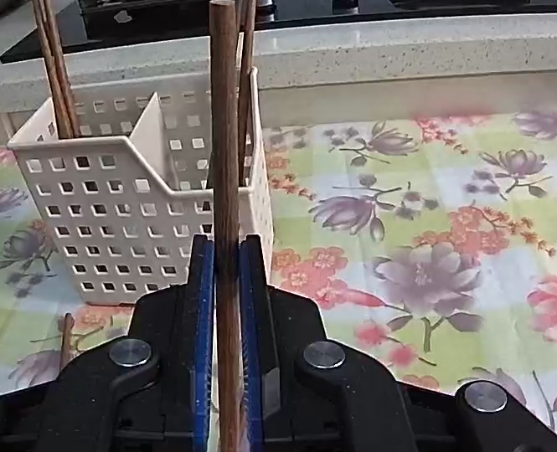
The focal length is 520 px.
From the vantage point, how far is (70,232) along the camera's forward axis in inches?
12.73

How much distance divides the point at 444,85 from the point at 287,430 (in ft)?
1.628

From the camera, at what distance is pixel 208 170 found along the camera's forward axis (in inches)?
14.83

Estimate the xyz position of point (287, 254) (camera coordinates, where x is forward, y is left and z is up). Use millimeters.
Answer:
(403, -7, -23)

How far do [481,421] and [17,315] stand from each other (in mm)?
383

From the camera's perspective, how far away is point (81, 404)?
0.069 meters

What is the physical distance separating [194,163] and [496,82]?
0.337 m

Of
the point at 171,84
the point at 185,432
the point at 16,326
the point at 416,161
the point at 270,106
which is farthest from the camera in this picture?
the point at 270,106

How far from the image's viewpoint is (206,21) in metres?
0.575

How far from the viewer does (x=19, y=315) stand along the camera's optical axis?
1.214ft

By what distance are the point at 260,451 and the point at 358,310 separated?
285 mm

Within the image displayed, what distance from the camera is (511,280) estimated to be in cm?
35.1

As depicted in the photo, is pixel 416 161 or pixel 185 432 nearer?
pixel 185 432

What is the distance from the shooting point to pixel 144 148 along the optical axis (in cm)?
31.4

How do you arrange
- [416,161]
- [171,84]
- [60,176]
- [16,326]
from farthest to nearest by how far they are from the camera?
[416,161]
[16,326]
[171,84]
[60,176]

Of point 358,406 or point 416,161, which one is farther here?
point 416,161

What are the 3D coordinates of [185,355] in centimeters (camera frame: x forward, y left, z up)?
(8.4, 1.5, -2.2)

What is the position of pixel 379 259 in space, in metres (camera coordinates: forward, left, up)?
(0.387, -0.076, -0.026)

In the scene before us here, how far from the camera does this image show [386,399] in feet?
0.246

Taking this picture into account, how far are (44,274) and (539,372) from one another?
38.1 cm

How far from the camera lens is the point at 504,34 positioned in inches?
18.13

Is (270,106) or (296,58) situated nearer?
(296,58)

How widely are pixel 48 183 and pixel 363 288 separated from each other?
22.5cm
